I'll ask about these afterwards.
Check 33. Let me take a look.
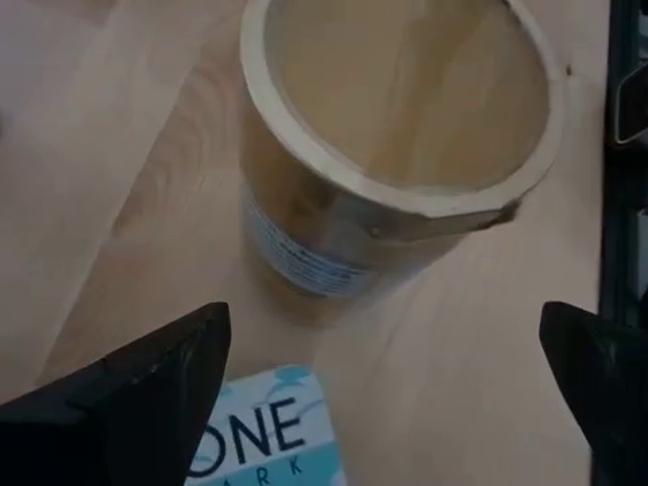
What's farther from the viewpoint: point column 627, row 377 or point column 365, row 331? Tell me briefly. It would be point column 365, row 331.
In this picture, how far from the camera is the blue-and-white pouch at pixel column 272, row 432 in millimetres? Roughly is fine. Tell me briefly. 143 mm from the camera.
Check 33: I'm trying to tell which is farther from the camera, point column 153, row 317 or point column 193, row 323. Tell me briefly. Point column 153, row 317 is further away.
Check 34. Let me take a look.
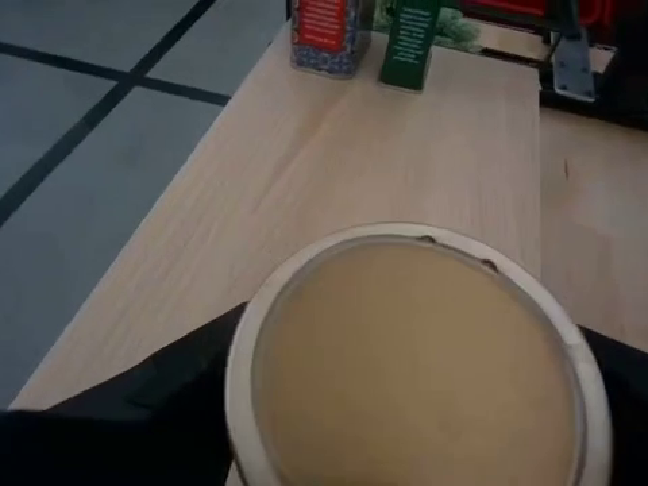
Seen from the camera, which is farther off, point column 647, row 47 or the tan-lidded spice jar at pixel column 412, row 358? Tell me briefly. I think point column 647, row 47.
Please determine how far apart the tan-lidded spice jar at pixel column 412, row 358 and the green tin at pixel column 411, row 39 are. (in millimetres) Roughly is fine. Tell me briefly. Close to 248 mm.
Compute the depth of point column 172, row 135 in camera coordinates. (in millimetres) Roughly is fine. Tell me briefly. It's roughly 1480 mm from the lens.
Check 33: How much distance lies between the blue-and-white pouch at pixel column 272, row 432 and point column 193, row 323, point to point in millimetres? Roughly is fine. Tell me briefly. About 69 mm.
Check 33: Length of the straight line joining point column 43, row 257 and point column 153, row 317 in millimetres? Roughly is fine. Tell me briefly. That's roughly 46 mm.
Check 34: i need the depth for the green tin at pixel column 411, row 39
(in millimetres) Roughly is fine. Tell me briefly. I'd estimate 274 mm.
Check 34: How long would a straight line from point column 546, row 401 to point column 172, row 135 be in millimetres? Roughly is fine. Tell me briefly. Approximately 1553 mm.
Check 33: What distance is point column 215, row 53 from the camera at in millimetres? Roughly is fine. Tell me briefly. 205 mm, roughly.
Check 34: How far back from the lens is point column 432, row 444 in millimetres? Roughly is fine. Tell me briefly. I'd estimate 74 mm.
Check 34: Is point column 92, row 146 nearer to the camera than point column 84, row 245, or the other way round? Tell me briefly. Point column 84, row 245 is closer to the camera.
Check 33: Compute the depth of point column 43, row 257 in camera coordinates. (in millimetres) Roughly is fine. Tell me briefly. 165 mm.
